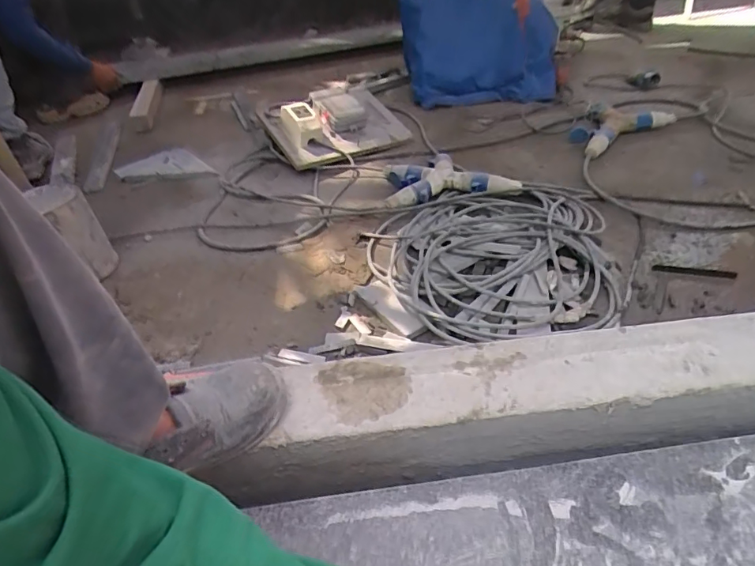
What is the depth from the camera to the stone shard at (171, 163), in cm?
152.2
